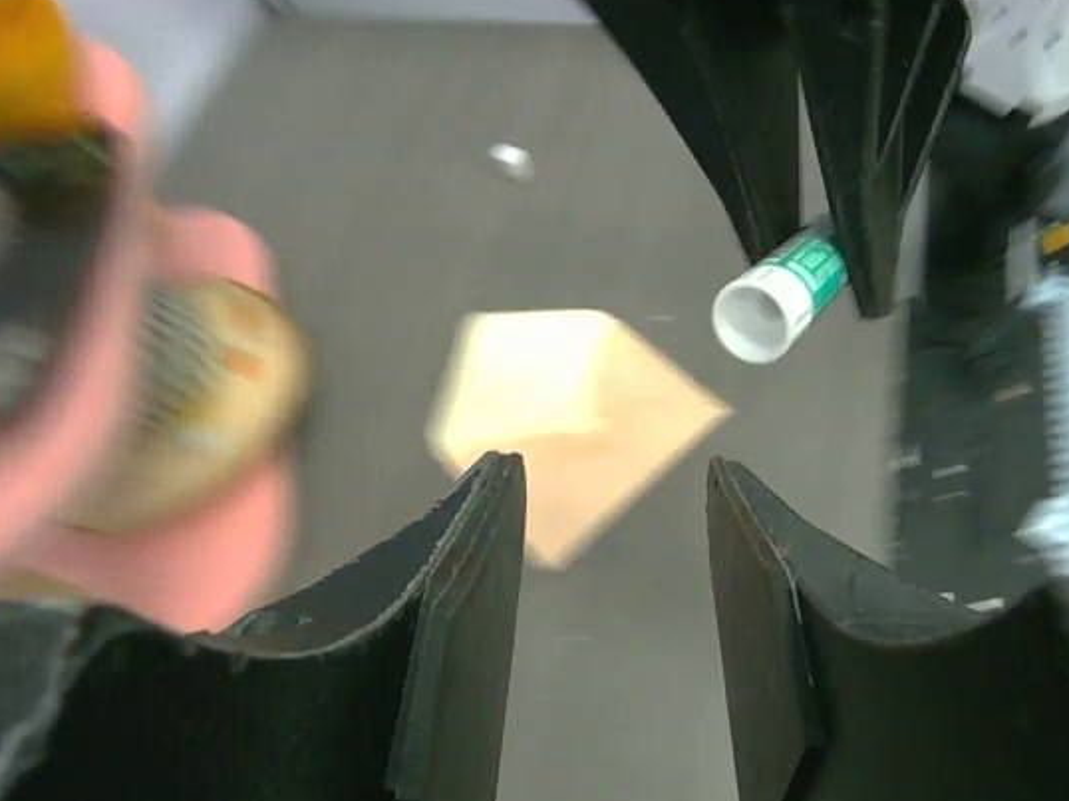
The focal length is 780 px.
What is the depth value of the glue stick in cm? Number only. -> 16.7
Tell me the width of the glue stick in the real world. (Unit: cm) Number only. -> 1.7
